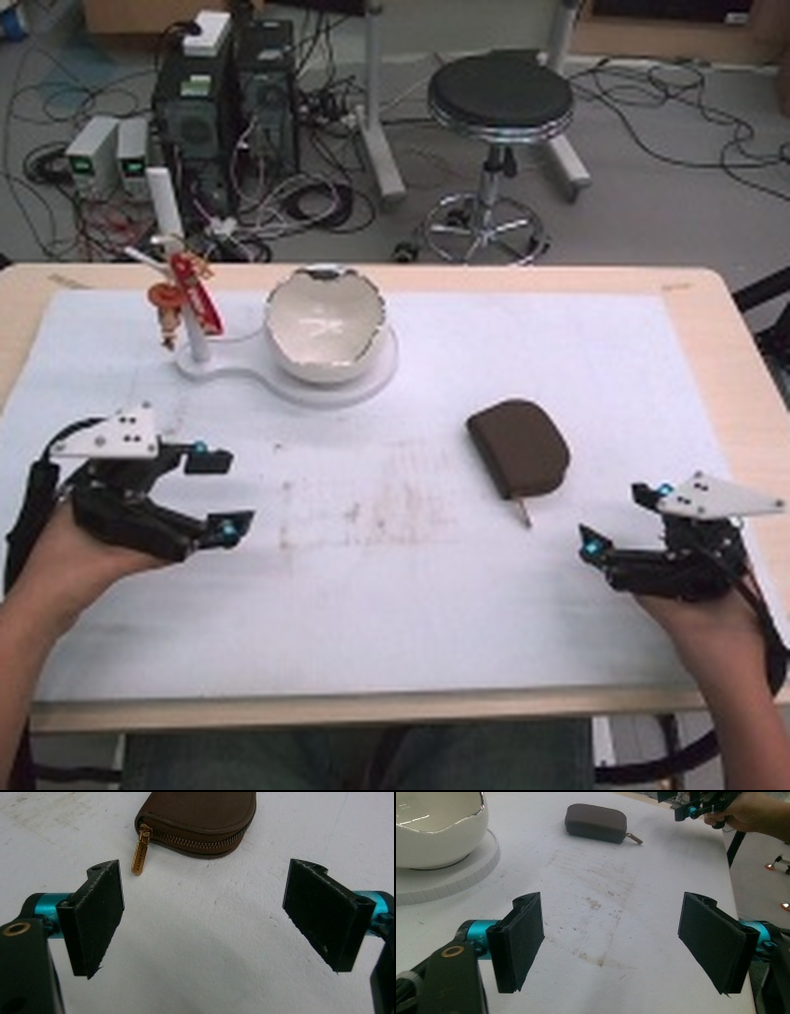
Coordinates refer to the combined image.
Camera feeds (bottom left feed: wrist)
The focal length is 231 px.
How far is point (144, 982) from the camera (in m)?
0.12
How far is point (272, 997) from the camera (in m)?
0.12
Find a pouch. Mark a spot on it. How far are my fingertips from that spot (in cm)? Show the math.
Where the fingertips would meet: pixel (203, 899), depth ≈ 11.2 cm
Pouch: pixel (201, 804), depth ≈ 17.5 cm
Ahead = object depth − fingertip depth = 17.5 − 11.2 = 6.3 cm
Right of the fingertips ≈ 0.4 cm
Down from the fingertips ≈ -6.9 cm
Straight-line distance = √(ahead² + right² + down²) = √(6.3² + 0.4² + (-6.9)²) = 9.4 cm
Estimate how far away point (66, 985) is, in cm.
12.1
